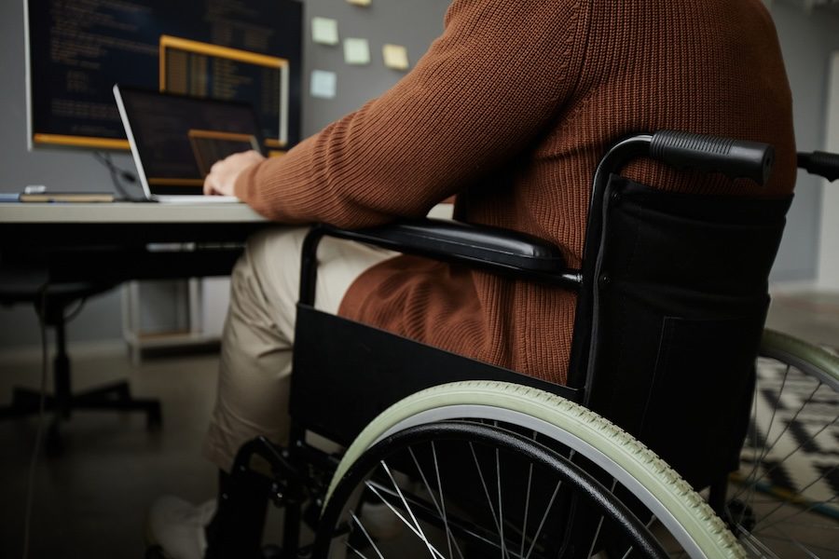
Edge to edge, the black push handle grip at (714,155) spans 3 centimeters.
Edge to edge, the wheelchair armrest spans 4 centimeters.
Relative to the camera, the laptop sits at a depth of 182 centimeters.
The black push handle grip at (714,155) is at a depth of 90 centimeters.
